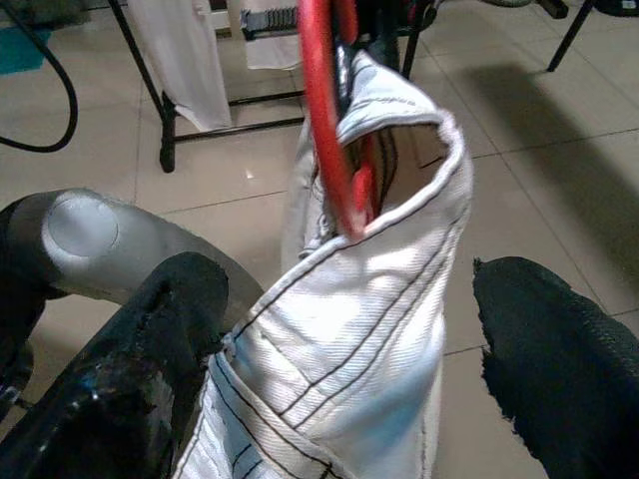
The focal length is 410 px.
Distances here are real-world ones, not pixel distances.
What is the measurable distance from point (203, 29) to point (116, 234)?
866 mm

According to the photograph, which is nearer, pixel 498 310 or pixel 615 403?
pixel 615 403

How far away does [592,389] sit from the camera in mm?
62

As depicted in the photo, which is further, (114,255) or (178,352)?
(114,255)

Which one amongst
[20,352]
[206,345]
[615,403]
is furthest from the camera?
[20,352]

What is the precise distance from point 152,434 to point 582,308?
0.076 meters

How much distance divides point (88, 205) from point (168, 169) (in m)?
0.923

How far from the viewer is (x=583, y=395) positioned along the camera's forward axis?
64 mm

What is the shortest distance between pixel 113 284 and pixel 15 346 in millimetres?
93

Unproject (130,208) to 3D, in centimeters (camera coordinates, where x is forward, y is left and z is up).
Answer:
(38.9, 18.4, 3.0)

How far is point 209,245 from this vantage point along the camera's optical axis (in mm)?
491

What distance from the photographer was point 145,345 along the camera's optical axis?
6.9 centimetres

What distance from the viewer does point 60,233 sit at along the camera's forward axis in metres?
0.326

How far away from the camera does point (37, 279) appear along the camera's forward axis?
327 millimetres

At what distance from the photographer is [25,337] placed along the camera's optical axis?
30.4 cm

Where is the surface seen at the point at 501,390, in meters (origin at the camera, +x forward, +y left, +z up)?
(0.087, -0.041, -0.034)

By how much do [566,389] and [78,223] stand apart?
1.199 ft

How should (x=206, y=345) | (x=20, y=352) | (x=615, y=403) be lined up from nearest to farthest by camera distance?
1. (x=615, y=403)
2. (x=206, y=345)
3. (x=20, y=352)

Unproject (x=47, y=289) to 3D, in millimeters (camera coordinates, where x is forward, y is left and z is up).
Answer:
(339, 232, -44)

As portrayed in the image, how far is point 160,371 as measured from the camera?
0.066 metres

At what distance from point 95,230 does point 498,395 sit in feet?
1.144

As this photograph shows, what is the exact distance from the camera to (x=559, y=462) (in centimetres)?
7.0

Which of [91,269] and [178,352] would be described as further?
[91,269]
